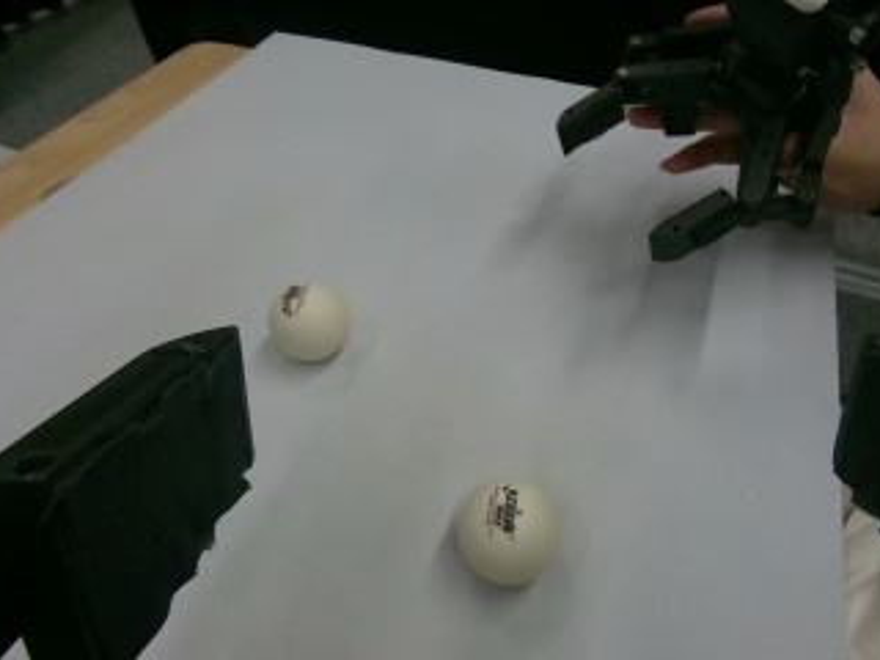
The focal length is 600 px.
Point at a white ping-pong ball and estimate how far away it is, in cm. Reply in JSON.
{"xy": [512, 518], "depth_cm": 21.4}
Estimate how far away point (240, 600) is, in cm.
23.1
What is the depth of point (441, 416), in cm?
28.9
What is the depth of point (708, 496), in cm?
26.4
